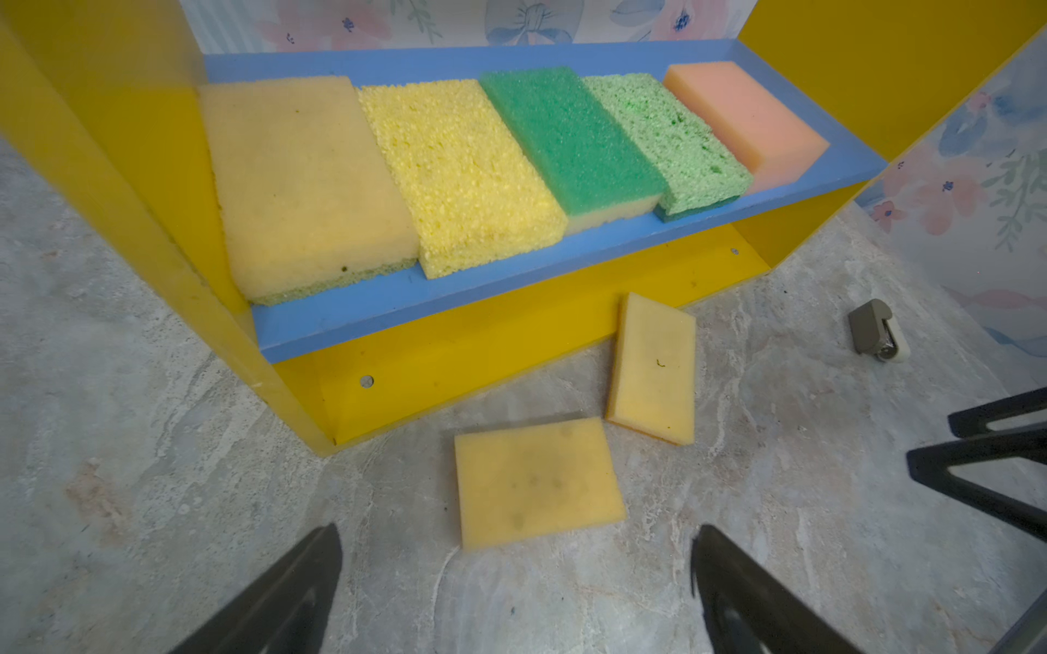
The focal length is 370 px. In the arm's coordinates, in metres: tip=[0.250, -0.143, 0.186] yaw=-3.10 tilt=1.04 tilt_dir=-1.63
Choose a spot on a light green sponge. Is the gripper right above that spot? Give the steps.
Light green sponge: at (706, 178)
Where the gripper would land: (464, 572)
Gap right in the picture ~ 0.122 m
Gap up in the picture ~ 0.184 m
Picture right, in the arm's axes = (cos(yaw), sin(yaw)) = (cos(-3.10), sin(-3.10)) = (-0.999, -0.042)
Picture up, in the arm's axes = (-sin(yaw), cos(yaw)) = (0.042, -0.999)
Move = gap right * picture right + gap up * picture up = 0.122 * (-0.999, -0.042) + 0.184 * (0.042, -0.999) = (-0.114, -0.189) m
Target = tip + move = (0.250, -0.143) + (-0.114, -0.189) = (0.136, -0.332) m
Length of the move = sqrt((-0.114)**2 + (-0.189)**2) = 0.221 m
Lined up (within 0.02 m)? 0.221 >= 0.02, so no
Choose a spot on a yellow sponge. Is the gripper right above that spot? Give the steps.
Yellow sponge: at (485, 210)
Where the gripper would land: (464, 572)
Gap right in the picture ~ -0.010 m, ignoring height (the point only appears right of the landing spot because of the viewpoint)
Gap up in the picture ~ 0.137 m
Picture right, in the arm's axes = (cos(yaw), sin(yaw)) = (cos(-3.10), sin(-3.10)) = (-0.999, -0.042)
Picture up, in the arm's axes = (-sin(yaw), cos(yaw)) = (0.042, -0.999)
Move = gap right * picture right + gap up * picture up = -0.010 * (-0.999, -0.042) + 0.137 * (0.042, -0.999) = (0.016, -0.136) m
Target = tip + move = (0.250, -0.143) + (0.016, -0.136) = (0.266, -0.279) m
Length of the move = sqrt(0.016**2 + (-0.136)**2) = 0.137 m
Lined up (within 0.02 m)? 0.137 >= 0.02, so no
